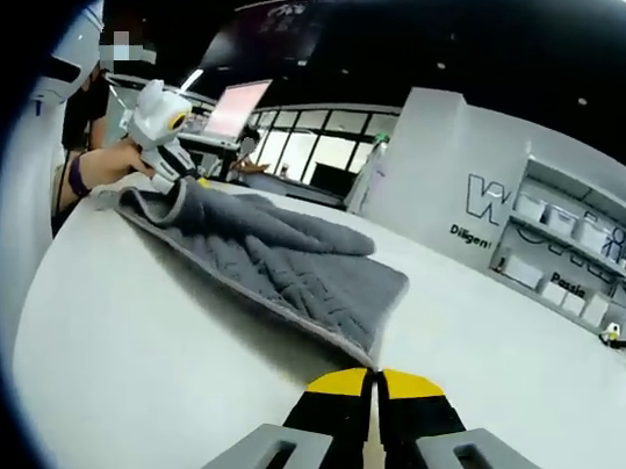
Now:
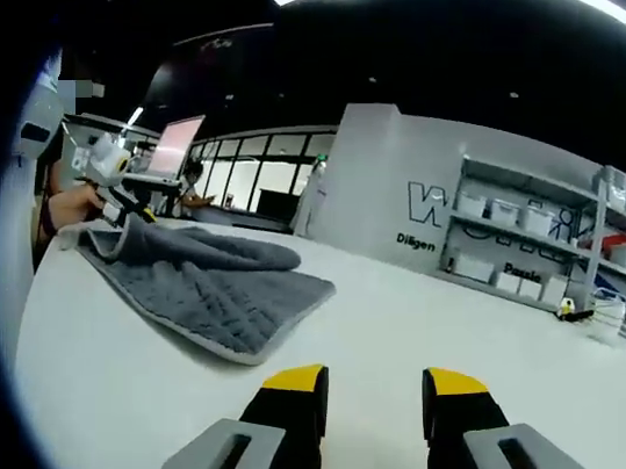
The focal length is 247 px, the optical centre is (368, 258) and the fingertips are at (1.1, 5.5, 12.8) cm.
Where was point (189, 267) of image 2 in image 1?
[255, 243]
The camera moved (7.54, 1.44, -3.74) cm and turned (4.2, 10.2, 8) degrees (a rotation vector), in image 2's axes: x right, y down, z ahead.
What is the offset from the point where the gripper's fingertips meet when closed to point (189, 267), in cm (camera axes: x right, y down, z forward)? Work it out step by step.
Match in image 1: (255, 243)
Lens distortion: too large to triangulate
Depth by eye ~ 24.4 cm
Right of the camera ~ -21.9 cm
Down from the camera ~ 1.1 cm
From the fingertips = (right, down, depth) - fingertips = (-21.9, 1.1, 24.4) - (1.1, 5.5, 12.8) = (-23.0, -4.4, 11.6) cm
Between the fingers? no
